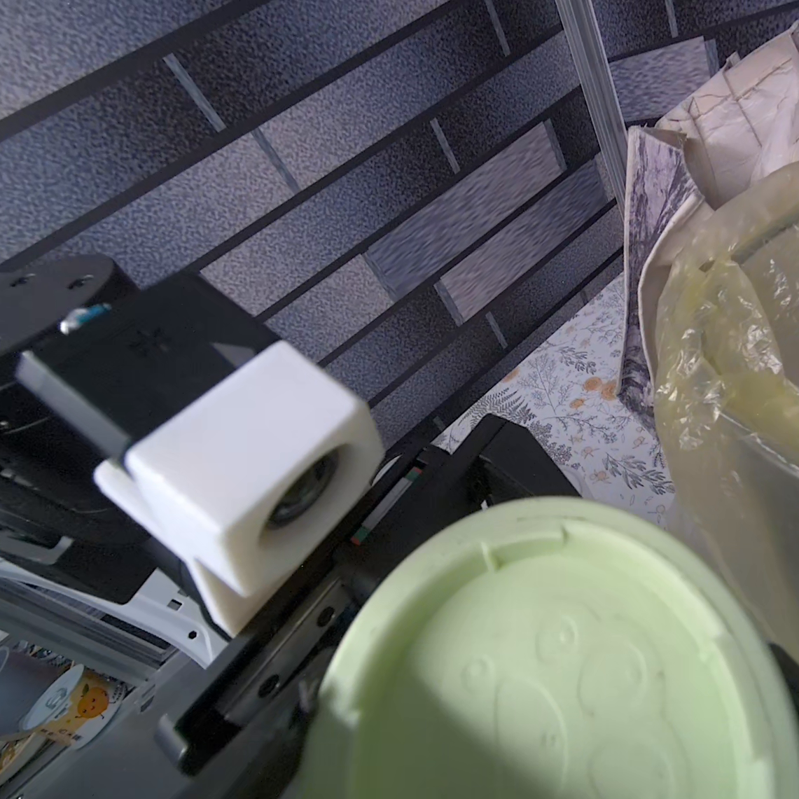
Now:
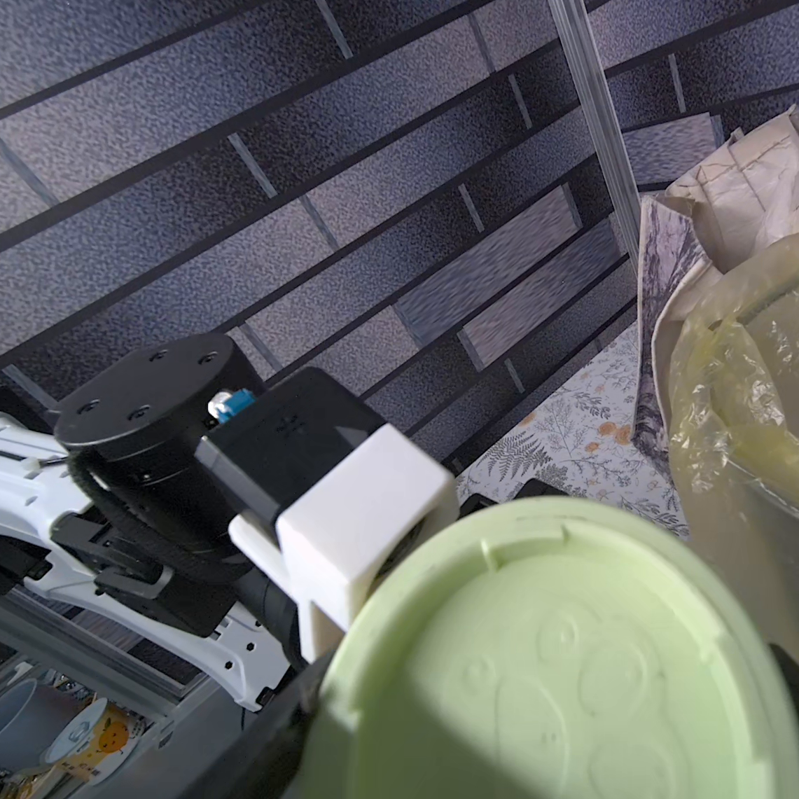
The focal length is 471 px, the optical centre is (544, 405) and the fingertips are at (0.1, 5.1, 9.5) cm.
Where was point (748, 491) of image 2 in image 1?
[742, 448]
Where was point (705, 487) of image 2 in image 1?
[694, 443]
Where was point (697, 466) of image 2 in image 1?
[685, 420]
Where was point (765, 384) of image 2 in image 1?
[762, 329]
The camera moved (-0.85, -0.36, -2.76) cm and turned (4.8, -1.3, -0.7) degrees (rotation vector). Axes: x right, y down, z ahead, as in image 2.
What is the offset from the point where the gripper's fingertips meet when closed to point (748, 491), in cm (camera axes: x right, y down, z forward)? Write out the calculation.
In image 1: (742, 448)
Lens distortion: small
With the camera's turn undone = (742, 448) rotated by (-4.8, 1.3, 0.7) degrees = (756, 491)
Parallax in x = 756 - 748 = 8 px, too small to triangulate
Estimated depth ≈ 21.2 cm
Right of the camera ≈ 9.2 cm
Down from the camera ≈ 3.6 cm
Offset = (right, down, depth) - fingertips = (9.2, 3.6, 21.2) - (0.1, 5.1, 9.5) = (9.1, -1.5, 11.7) cm
Between the fingers? no
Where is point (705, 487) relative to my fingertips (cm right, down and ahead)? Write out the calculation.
In image 1: (694, 443)
Lens distortion: small
With the camera's turn undone = (694, 443) rotated by (-4.8, 1.3, 0.7) degrees = (707, 485)
Parallax in x = 707 - 705 = 2 px, too small to triangulate
Estimated depth ≈ 22.5 cm
Right of the camera ≈ 7.7 cm
Down from the camera ≈ 3.6 cm
Offset = (right, down, depth) - fingertips = (7.7, 3.6, 22.5) - (0.1, 5.1, 9.5) = (7.6, -1.5, 13.0) cm
Between the fingers? no
